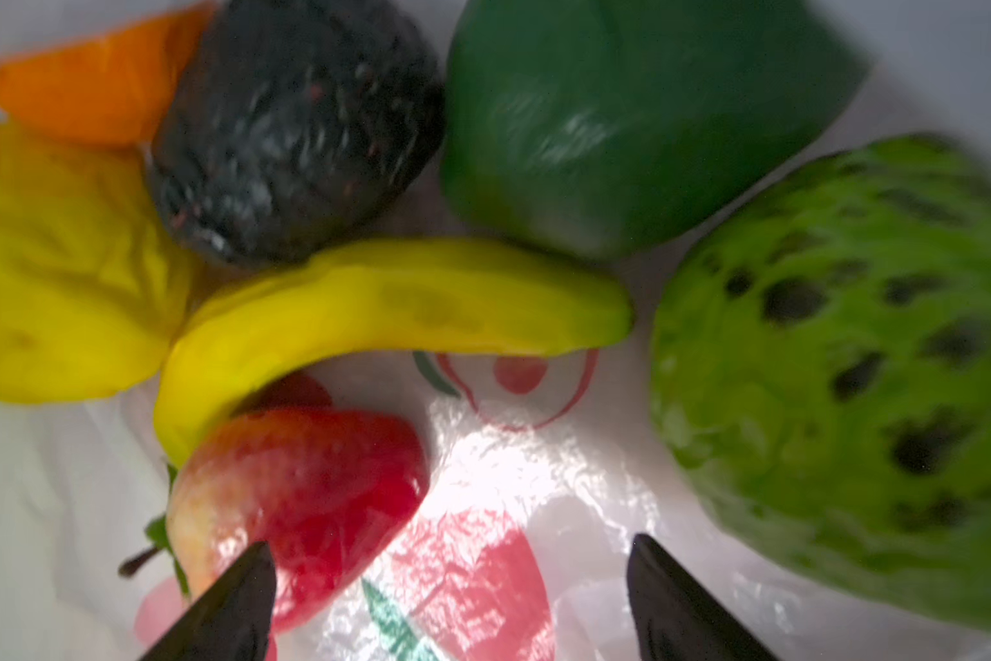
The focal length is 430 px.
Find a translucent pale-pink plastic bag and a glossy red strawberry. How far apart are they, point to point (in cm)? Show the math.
Translucent pale-pink plastic bag: at (485, 462), depth ~ 14.3 cm
Glossy red strawberry: at (305, 482), depth ~ 11.2 cm
Difference across the image ~ 5.0 cm
Depth difference = 14.3 - 11.2 = 3.1 cm
Total distance = sqrt(difference across the image**2 + depth difference**2) = sqrt(5.0**2 + 3.1**2) = 5.9 cm
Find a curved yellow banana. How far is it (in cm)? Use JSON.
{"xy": [384, 308], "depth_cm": 10.5}
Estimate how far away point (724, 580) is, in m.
0.13
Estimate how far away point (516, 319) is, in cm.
10.5
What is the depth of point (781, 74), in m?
0.07
